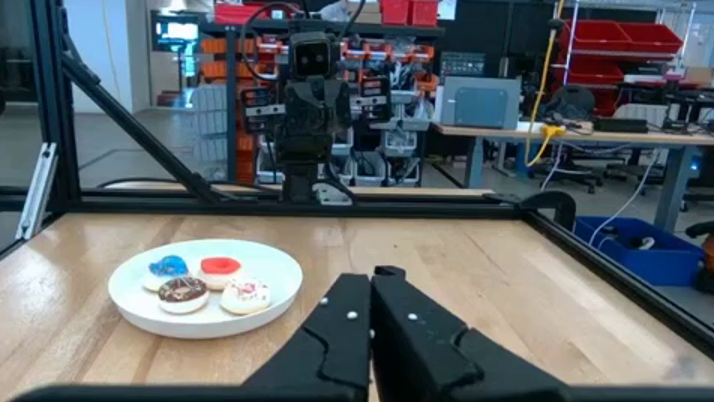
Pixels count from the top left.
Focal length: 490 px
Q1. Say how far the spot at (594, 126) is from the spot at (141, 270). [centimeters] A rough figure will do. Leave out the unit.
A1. 254

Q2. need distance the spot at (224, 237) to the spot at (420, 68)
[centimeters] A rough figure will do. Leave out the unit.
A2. 188

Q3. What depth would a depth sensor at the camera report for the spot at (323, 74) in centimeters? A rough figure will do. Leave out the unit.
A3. 60

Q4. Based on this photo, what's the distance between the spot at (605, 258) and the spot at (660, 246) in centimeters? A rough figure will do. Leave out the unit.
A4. 245

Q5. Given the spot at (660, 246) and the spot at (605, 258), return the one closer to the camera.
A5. spot at (605, 258)

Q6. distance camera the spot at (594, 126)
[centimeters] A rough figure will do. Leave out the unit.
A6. 255

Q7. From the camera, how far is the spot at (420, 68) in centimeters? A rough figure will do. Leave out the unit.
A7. 234

